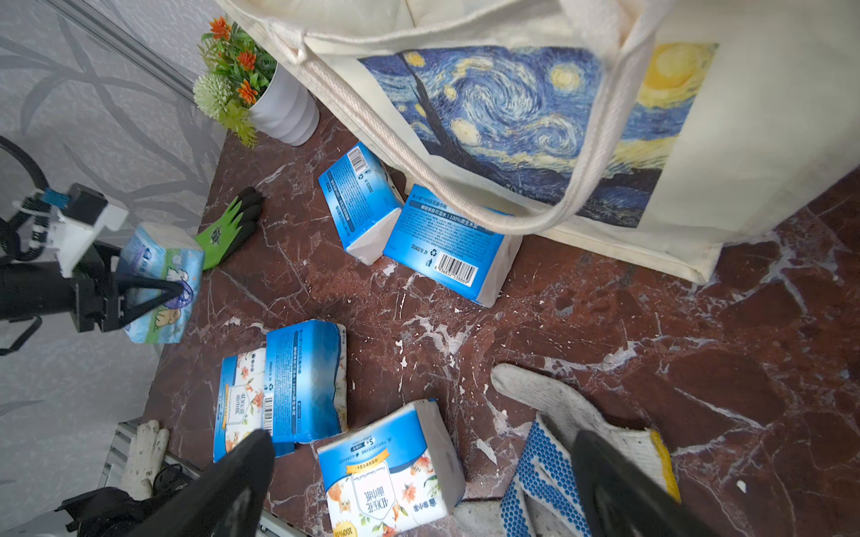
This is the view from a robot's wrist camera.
If you counted objects on each side of the photo's vertical midline, which side's count, right or left, would include the barcode pack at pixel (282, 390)? Left
If only the left half of the picture were kept, would the part of the cream canvas bag at pixel (649, 125) be cropped out? Yes
